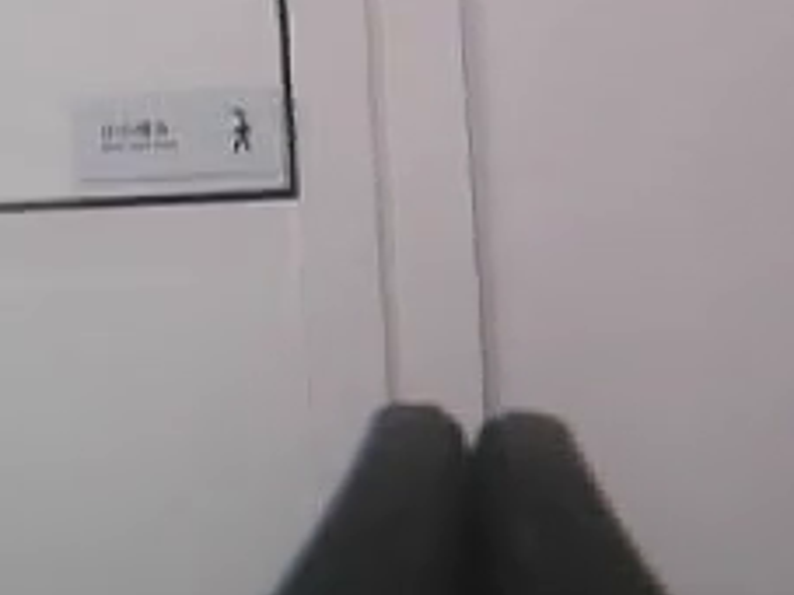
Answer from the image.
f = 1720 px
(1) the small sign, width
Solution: 63 mm
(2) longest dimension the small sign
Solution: 152 mm
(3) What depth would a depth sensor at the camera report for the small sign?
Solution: 1191 mm
